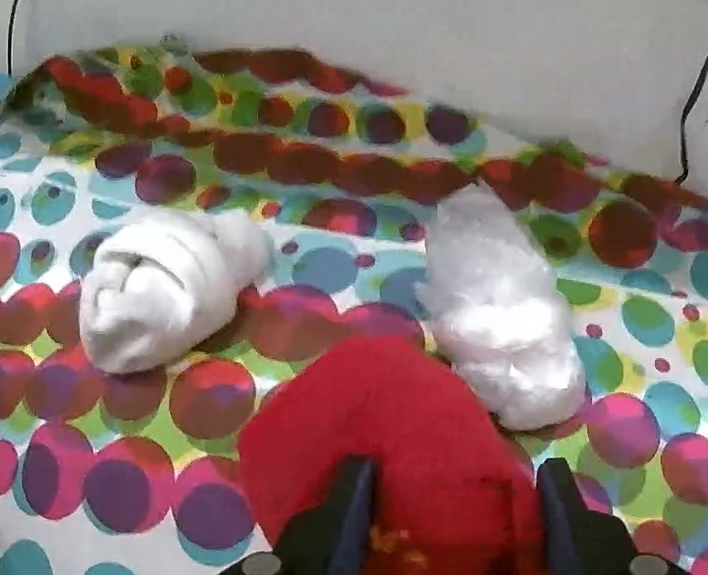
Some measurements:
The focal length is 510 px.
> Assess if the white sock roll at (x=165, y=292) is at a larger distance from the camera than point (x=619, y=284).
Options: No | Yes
No
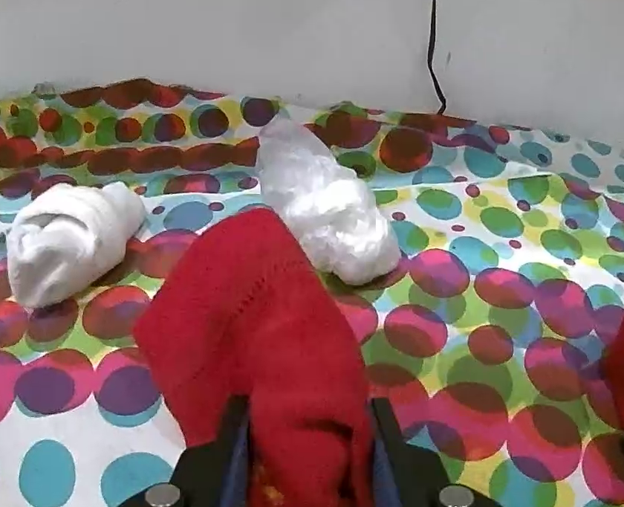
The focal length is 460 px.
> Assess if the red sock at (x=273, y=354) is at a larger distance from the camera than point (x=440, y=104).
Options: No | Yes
No
